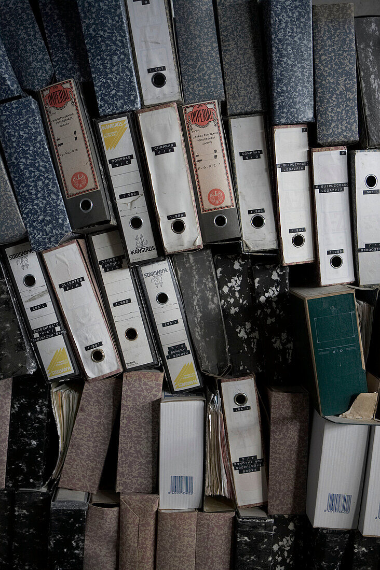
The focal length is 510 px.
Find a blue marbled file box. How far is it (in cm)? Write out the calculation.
Pixel: (335, 74)
Opposite edges: (332, 4), (336, 145)
Size in the image = √((336 - 332)² + (145 - 4)²) = 141 px
Physical size ≈ 32.6 cm
Depth = focal length · physical size / size in the image = 510 · 32.6 / 141 = 117.9 cm
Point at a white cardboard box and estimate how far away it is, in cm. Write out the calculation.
Pixel: (335, 473)
Opposite edges: (333, 528), (338, 424)
Size in the image = √((338 - 333)² + (528 - 424)²) = 104 px
Physical size ≈ 24.5 cm
Depth = focal length · physical size / size in the image = 510 · 24.5 / 104 = 120.1 cm
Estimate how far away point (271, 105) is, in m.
1.17
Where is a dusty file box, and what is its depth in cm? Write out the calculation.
Pixel: (129, 188)
Opposite edges: (112, 117), (146, 261)
Size in the image = √((146 - 112)² + (261 - 117)²) = 148 px
Physical size ≈ 34.7 cm
Depth = focal length · physical size / size in the image = 510 · 34.7 / 148 = 119.6 cm
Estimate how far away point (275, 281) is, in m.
1.25
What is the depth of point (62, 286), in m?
1.23
